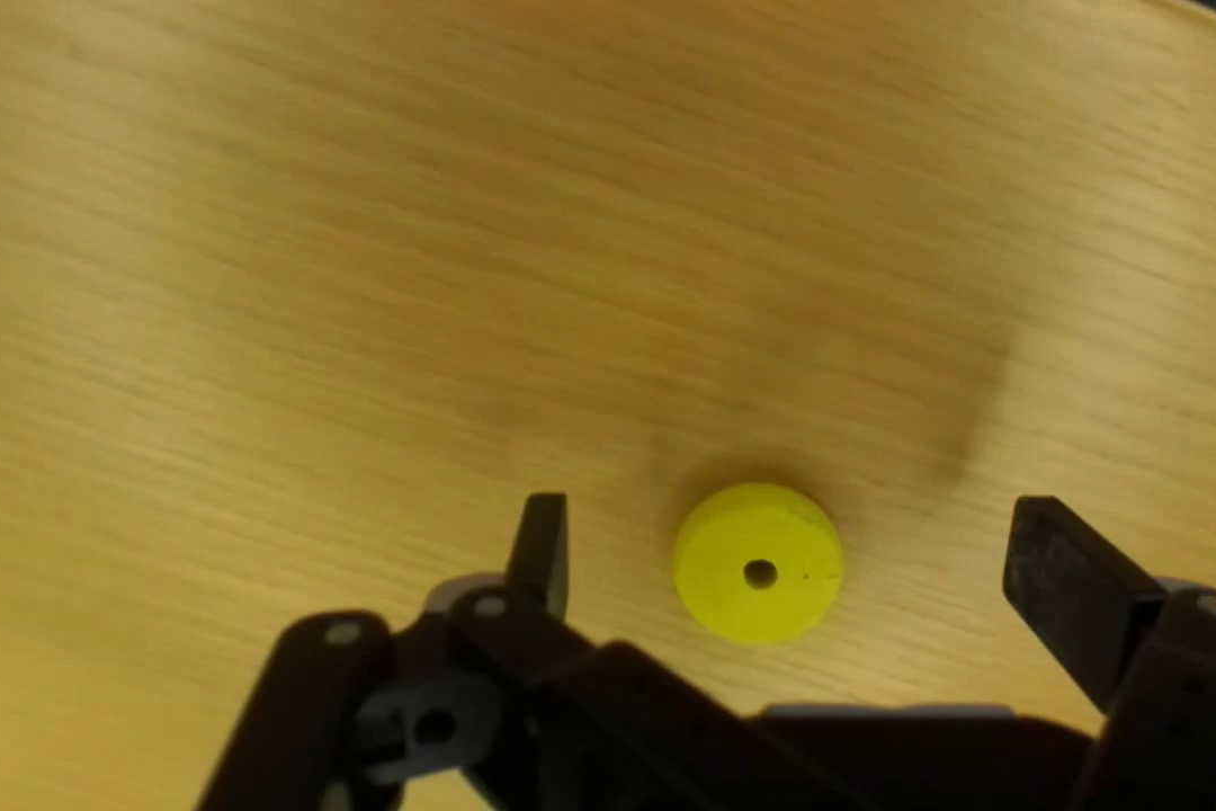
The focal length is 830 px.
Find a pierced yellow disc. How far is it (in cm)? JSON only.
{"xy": [759, 550], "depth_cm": 17.7}
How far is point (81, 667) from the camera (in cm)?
21.6
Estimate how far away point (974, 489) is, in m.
0.18
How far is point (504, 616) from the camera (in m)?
0.11
